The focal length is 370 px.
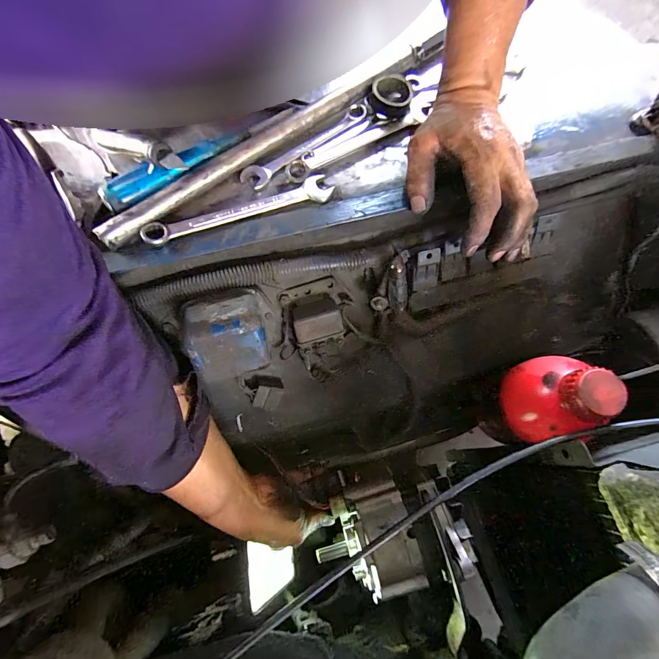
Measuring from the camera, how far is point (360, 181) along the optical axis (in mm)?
354

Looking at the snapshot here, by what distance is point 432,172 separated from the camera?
12.62 inches

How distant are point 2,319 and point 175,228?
15.0cm

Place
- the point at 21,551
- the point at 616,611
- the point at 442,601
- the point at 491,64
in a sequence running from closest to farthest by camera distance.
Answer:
the point at 616,611 < the point at 21,551 < the point at 491,64 < the point at 442,601

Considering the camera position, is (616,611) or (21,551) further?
(21,551)

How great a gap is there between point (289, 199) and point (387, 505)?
0.35 meters

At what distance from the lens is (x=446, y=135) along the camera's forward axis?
31.2cm

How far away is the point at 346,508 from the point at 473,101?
1.477 feet

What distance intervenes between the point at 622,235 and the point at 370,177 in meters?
0.28

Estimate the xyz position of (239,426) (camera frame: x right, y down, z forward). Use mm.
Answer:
(-105, 113, 431)

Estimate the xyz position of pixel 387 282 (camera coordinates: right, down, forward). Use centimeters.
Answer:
(5.6, -4.6, 35.6)

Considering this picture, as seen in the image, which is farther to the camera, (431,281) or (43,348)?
(431,281)

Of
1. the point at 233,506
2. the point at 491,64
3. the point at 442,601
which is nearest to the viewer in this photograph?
the point at 491,64

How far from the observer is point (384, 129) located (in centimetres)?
37.1

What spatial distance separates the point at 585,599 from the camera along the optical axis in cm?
23.5

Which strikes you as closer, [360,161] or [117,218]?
[117,218]

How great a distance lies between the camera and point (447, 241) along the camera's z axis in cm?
33.9

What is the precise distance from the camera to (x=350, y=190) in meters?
0.35

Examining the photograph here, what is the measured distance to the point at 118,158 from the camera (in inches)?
13.41

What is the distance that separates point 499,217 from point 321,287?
17.1 cm

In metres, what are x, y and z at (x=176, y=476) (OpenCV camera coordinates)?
(-0.133, 0.128, 0.321)

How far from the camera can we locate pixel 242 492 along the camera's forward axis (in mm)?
389

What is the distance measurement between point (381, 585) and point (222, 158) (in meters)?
0.47
